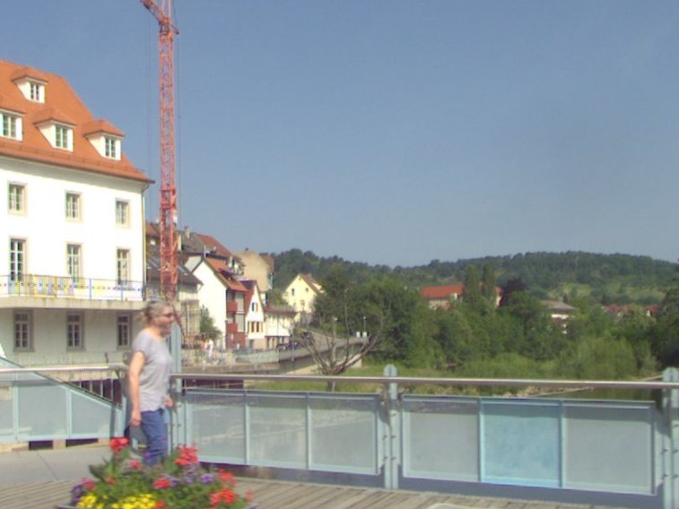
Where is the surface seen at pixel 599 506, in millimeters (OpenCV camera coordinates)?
(2069, 1971, 7404)

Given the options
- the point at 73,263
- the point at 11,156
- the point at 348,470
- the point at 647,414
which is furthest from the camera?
the point at 73,263

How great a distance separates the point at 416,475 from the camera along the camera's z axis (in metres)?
7.99

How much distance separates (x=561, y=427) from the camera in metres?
7.63

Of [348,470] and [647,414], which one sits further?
[348,470]

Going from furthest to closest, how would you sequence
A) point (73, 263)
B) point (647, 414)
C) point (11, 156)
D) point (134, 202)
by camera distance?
point (134, 202) > point (73, 263) > point (11, 156) > point (647, 414)

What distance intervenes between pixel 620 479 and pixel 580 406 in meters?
0.64

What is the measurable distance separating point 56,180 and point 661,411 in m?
42.1

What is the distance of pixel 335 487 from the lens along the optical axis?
805cm

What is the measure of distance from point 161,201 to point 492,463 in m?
71.2

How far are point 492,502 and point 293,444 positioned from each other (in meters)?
1.93

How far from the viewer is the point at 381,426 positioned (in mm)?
8122

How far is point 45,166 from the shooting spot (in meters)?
44.6

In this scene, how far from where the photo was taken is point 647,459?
24.3 feet

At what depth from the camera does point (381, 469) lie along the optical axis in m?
8.12

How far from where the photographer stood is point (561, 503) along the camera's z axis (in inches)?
296

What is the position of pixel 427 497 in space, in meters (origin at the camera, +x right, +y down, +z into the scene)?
(0.74, 2.02, 7.64)

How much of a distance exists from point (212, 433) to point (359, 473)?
162cm

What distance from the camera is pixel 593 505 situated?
7.42 m

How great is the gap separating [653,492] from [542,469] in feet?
2.76

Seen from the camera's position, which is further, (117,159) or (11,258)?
(117,159)

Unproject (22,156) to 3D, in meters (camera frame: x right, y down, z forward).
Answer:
(-15.82, -4.78, 42.72)

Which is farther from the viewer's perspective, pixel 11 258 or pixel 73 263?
pixel 73 263
